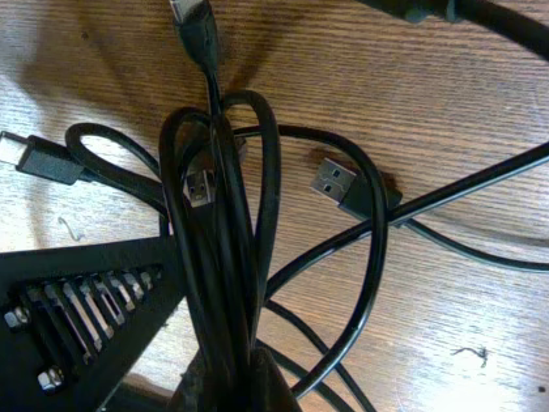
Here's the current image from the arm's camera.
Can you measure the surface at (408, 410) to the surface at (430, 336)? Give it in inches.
Approx. 2.6 in
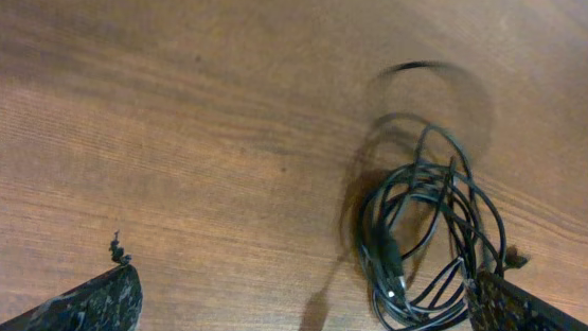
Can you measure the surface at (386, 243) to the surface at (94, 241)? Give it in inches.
Approx. 7.2 in
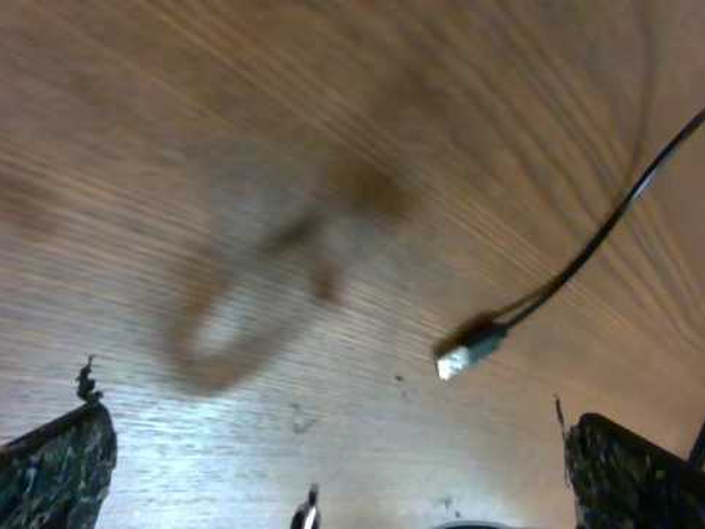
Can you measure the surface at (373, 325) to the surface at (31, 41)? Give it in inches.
Approx. 4.9 in
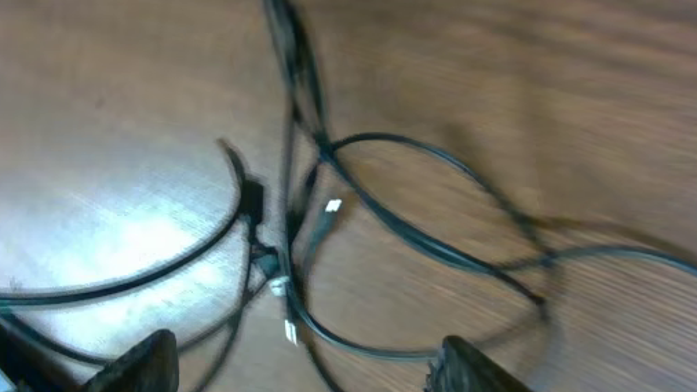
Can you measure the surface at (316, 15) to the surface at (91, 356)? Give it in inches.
Approx. 11.6 in
